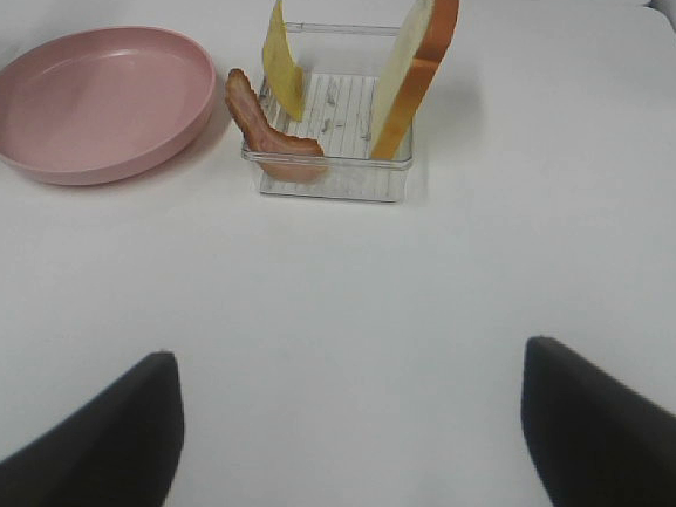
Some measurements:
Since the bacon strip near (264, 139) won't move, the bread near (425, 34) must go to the left in the image to meet it.
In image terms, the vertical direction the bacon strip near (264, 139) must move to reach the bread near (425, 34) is up.
